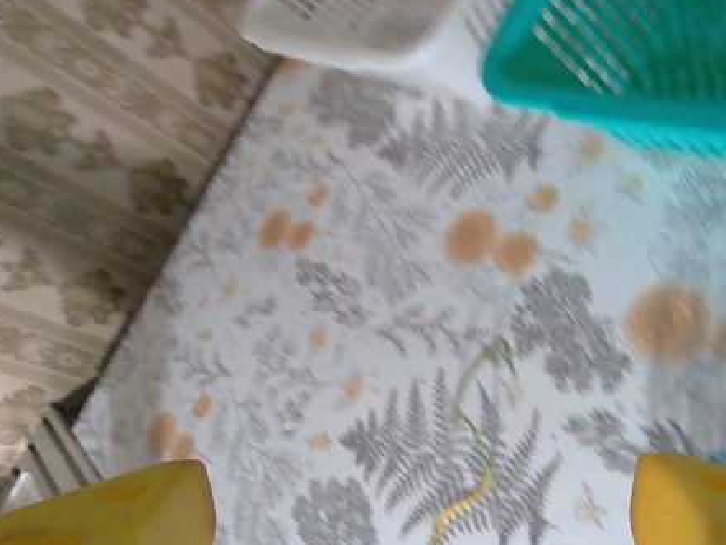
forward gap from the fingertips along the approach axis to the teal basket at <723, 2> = 34.4 centimetres.
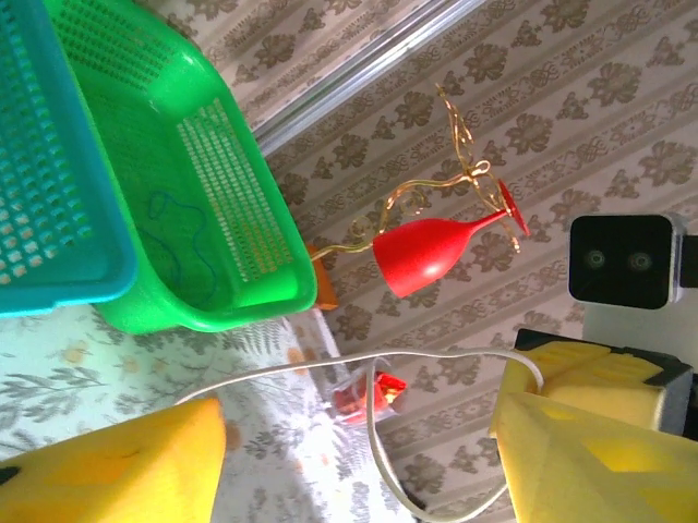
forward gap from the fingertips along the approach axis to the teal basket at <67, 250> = 18.1 centimetres.
